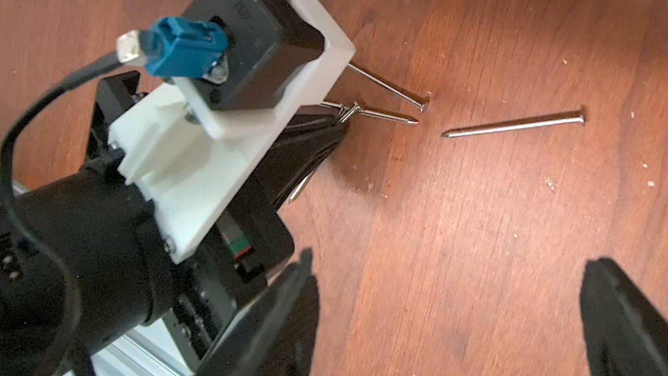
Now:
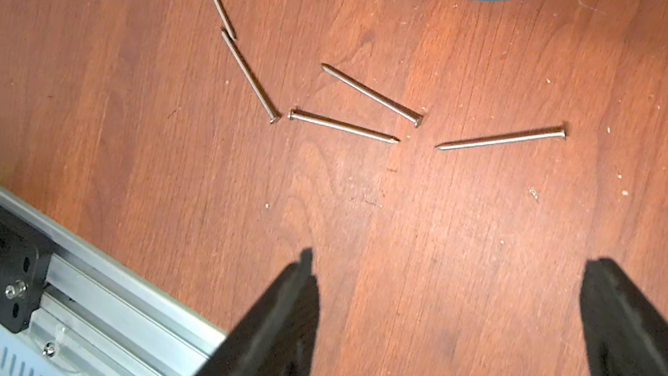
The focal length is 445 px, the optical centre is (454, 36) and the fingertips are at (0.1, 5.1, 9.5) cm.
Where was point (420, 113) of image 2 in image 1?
[425, 98]
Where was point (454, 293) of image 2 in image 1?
[464, 289]
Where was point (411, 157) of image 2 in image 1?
[417, 145]
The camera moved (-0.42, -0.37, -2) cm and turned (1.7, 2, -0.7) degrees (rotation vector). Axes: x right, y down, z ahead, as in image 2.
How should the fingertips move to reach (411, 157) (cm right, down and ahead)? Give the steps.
In image 1: (417, 145)
Lens distortion: small
Without the rotation = (417, 145) rotated by (-1.7, -2, 0.7) degrees = (400, 159)
Disparity in x = 400 − 411 = -11 px
Pixels from centre = 400 − 454 = -54 px
Depth = (focal length × move right − pixels from centre × move ahead) ÷ disparity = (445 × (-0.42) − (-54) × (-2)) ÷ (-11) = (-186.9 − 108) ÷ (-11) = -294.9 ÷ (-11) = 26.8 cm
Right of the camera ≈ -2.6 cm
Down from the camera ≈ 6.8 cm
Offset = (right, down, depth) − fingertips = (-2.6, 6.8, 26.8) − (0.1, 5.1, 9.5) = (-2.7, 1.7, 17.3) cm
Between the fingers? no
